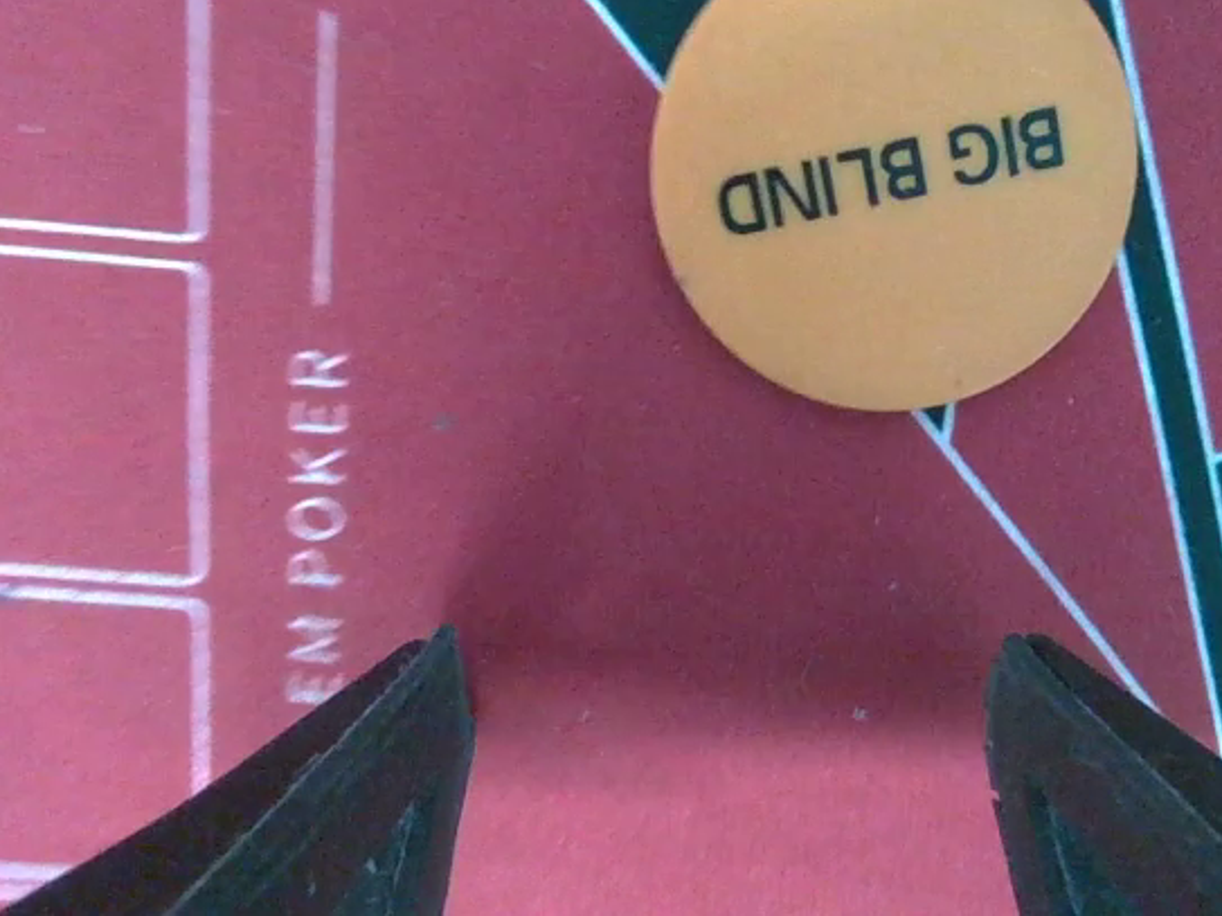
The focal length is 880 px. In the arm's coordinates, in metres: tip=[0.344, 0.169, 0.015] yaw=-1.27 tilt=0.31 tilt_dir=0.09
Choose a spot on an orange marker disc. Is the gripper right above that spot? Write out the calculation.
Orange marker disc: pixel (894, 156)
Spot straight below the gripper: (725, 668)
Error right in the image ≈ 0.017 m
Error up in the image ≈ 0.055 m
Image right, in the arm's axes = (cos(yaw), sin(yaw)) = (cos(-1.27), sin(-1.27)) = (0.296, -0.955)
Image up, in the arm's axes = (-sin(yaw), cos(yaw)) = (0.955, 0.296)
Move = error right * image right + error up * image up = 0.017 * (0.296, -0.955) + 0.055 * (0.955, 0.296) = (0.058, 0.000) m
Goal = tip + move = (0.344, 0.169) + (0.058, 0.000) = (0.402, 0.169) m
Distance to move = sqrt(0.058^2 + 0.000^2) = 0.058 m
Lined up (within 0.02 m)? 0.058 >= 0.02, so no
